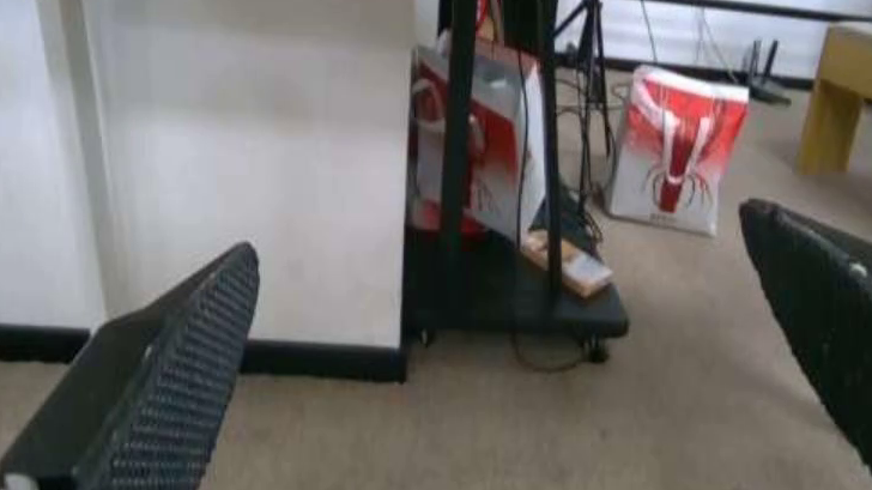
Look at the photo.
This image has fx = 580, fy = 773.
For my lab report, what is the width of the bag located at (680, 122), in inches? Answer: 10.8 in.
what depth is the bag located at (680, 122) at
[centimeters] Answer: 147.8 cm.
